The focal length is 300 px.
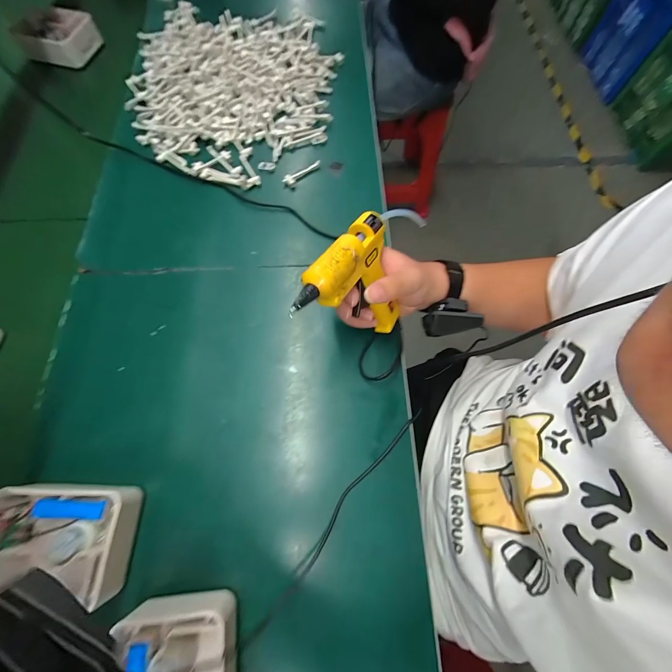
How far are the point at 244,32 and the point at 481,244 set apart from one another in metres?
1.51

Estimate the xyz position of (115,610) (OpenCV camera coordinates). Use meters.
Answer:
(-0.205, 0.255, 0.277)

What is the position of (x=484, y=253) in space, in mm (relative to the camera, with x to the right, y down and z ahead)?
(870, -481, 1744)

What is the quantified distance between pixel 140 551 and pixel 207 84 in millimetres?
697

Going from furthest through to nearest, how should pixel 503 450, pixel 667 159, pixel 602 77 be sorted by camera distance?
pixel 602 77 → pixel 667 159 → pixel 503 450

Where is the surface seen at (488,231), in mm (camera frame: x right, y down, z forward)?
(850, -579, 1655)

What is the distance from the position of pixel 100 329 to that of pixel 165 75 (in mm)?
479

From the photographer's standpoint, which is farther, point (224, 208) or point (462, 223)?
point (462, 223)

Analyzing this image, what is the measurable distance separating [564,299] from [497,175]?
1.49 metres

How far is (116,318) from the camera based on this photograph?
386 millimetres

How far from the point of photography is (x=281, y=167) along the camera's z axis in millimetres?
483

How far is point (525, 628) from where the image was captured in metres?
0.22

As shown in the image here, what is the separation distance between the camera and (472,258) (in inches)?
69.67

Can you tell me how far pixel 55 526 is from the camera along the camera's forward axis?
0.29 metres

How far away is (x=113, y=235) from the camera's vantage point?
428 millimetres

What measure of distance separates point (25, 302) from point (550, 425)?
0.75 meters

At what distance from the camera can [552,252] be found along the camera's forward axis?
1.71 metres

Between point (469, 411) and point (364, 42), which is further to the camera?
point (364, 42)

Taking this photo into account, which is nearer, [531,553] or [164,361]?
[531,553]

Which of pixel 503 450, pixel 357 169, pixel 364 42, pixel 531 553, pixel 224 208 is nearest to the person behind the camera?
pixel 531 553

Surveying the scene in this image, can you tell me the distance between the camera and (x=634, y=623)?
15.6 cm

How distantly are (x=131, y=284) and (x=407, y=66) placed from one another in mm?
909

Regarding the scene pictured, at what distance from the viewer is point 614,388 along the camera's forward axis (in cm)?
21.5
